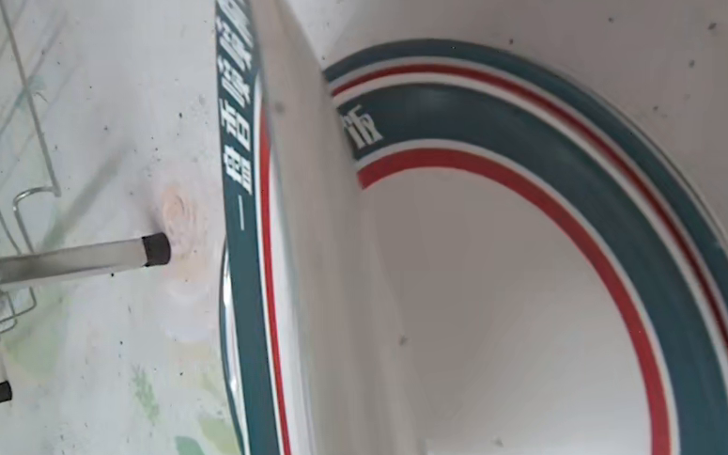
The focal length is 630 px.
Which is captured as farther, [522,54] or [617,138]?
[522,54]

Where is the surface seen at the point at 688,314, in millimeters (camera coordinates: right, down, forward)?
(69, 18, 129)

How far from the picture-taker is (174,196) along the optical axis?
1.084ft

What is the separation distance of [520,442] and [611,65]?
0.102 meters

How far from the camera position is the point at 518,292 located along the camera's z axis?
0.567 feet

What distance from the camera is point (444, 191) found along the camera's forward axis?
7.19 inches

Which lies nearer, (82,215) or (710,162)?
(710,162)

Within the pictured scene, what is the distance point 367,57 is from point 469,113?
0.121 ft

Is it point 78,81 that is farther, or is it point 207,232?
point 78,81

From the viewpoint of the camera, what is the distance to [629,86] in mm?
162

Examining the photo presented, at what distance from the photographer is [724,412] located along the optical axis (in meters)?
0.126

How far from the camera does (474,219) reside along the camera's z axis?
0.178 metres

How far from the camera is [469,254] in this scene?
0.182 meters

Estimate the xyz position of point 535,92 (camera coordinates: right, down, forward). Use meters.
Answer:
(0.041, -0.030, 0.147)

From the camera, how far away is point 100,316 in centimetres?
41.0

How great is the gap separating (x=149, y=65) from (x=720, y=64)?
269mm

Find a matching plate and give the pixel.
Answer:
[342,372]

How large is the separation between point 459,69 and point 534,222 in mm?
42
